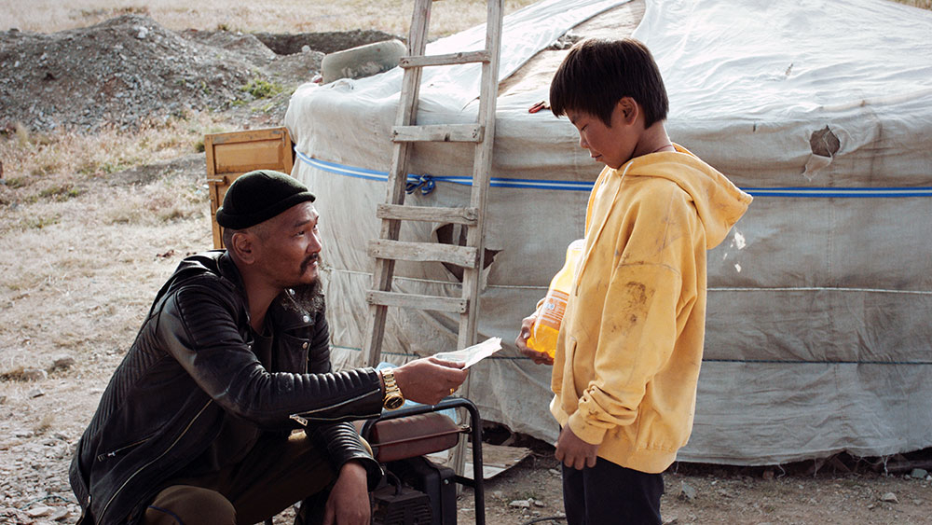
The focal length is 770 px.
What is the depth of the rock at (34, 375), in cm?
525.4
